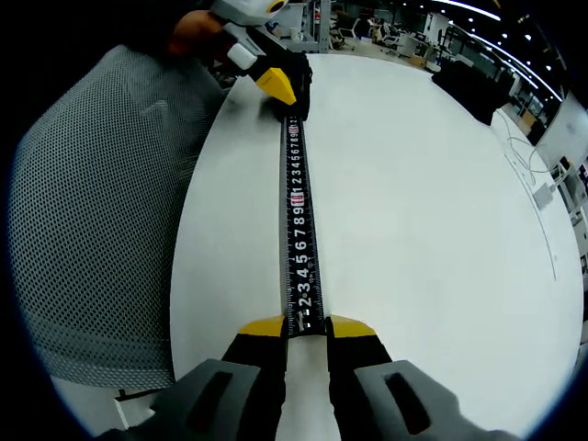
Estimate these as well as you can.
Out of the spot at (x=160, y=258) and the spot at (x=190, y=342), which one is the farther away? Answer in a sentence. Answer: That would be the spot at (x=160, y=258).
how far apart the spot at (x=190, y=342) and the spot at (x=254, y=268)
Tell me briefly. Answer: ~0.085 m
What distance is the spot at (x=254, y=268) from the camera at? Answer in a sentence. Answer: The depth is 0.146 m.
